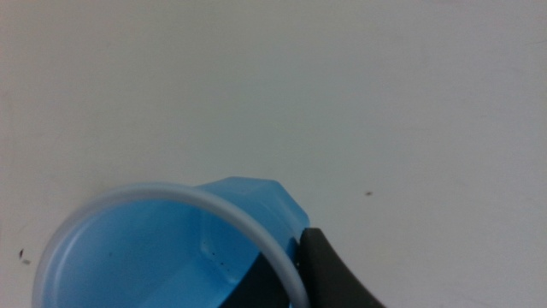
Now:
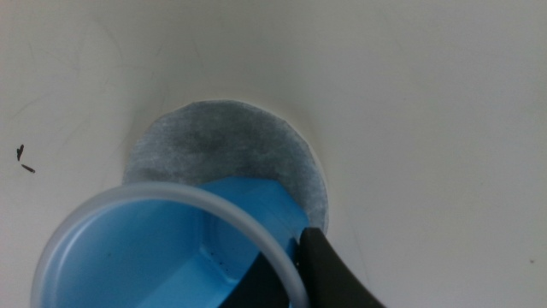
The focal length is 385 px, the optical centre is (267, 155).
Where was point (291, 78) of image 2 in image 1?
[152, 197]
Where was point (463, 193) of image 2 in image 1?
hidden
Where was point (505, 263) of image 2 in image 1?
hidden
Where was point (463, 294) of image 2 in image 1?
hidden
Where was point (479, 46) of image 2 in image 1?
[234, 164]
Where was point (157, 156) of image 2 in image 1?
hidden
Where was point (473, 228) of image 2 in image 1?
hidden
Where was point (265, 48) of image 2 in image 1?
[137, 185]
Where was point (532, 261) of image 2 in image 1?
hidden
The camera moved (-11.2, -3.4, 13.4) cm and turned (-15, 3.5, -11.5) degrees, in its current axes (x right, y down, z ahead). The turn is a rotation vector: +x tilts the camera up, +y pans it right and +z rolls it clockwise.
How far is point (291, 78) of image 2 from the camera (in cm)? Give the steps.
Same point in image 1: (152, 197)
Lens distortion: small
Without the rotation = (152, 197) rotated by (15, -3.5, 11.5) degrees = (128, 69)
Parallax in x = 128 - 291 = -163 px
Pixels from centre = 128 - 267 = -139 px
Depth = (focal length × move right - pixels from centre × move ahead) / parallax = (385 × (-11.2) - (-139) × 13.4) / (-163) = (-4312 - (-1862.6)) / (-163) = -2449.4 / (-163) = 15.0 cm
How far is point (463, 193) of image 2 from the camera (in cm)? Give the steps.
Same point in image 1: hidden, so can't triangulate
Estimated depth ≈ 15.1 cm
